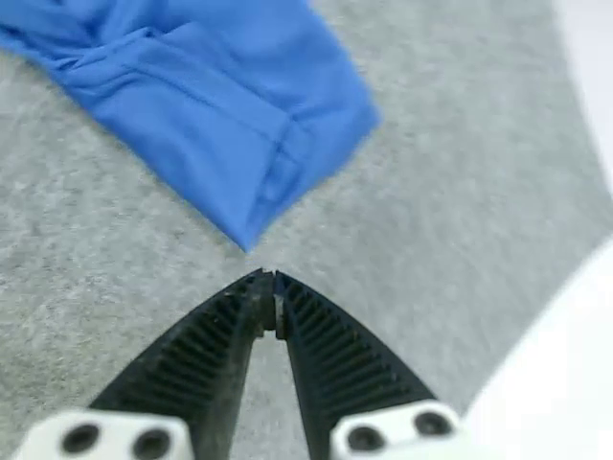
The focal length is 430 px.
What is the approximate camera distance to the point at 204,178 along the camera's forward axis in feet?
0.886

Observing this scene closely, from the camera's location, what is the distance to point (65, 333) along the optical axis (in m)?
0.258

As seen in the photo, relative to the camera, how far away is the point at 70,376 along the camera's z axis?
0.869ft

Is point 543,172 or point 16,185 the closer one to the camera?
point 16,185

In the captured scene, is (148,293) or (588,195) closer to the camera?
(148,293)

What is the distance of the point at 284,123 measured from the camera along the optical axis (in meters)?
0.287

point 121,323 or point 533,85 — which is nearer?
point 121,323

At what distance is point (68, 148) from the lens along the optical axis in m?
0.237

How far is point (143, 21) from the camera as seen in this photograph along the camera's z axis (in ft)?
0.782

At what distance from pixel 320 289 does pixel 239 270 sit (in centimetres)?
6.8

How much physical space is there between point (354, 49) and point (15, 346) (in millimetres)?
279

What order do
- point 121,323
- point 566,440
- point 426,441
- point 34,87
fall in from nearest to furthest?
point 426,441, point 34,87, point 121,323, point 566,440

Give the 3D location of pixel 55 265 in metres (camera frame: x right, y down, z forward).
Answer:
(-0.139, 0.024, 0.247)

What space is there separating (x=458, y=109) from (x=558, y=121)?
5.05 inches

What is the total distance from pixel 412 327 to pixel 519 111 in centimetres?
21.1

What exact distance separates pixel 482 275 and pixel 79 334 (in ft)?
1.101

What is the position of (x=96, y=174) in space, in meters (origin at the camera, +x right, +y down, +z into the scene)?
(-0.115, -0.028, 0.246)

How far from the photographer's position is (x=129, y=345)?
0.906 ft

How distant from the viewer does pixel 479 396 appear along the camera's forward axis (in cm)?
44.6

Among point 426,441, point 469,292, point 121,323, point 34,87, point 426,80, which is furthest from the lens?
point 469,292

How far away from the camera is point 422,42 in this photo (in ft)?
1.056

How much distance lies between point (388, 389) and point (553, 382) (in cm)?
50.7

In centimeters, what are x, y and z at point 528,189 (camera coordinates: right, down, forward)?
(21.2, -3.2, 40.9)
